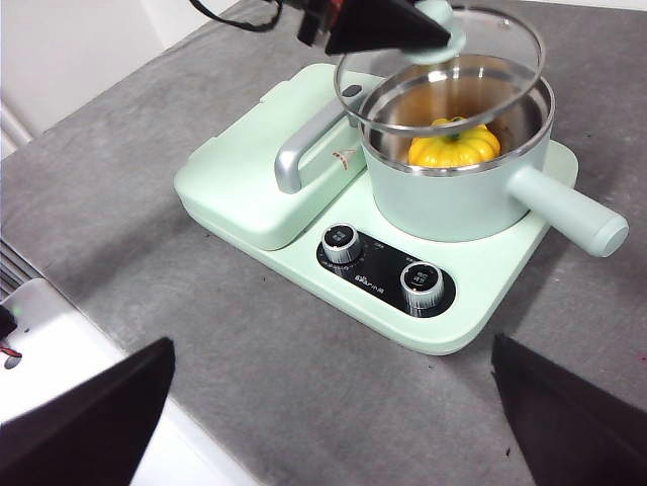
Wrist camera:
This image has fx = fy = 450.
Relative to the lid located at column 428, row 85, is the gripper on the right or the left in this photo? left
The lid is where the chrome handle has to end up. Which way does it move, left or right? right
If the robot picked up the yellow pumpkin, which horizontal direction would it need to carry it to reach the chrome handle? left
